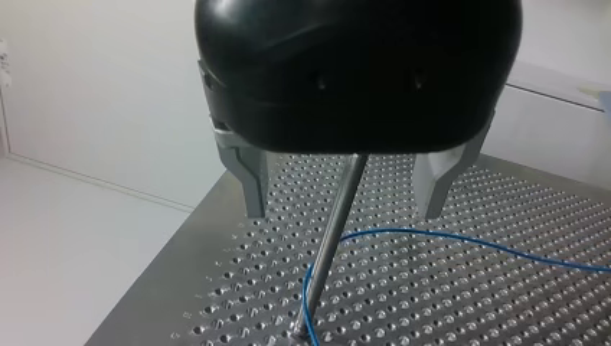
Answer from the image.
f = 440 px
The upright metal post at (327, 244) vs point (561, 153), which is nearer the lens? the upright metal post at (327, 244)
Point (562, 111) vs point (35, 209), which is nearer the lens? point (562, 111)
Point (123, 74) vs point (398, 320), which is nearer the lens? point (398, 320)
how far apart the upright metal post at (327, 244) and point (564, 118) 106 centimeters
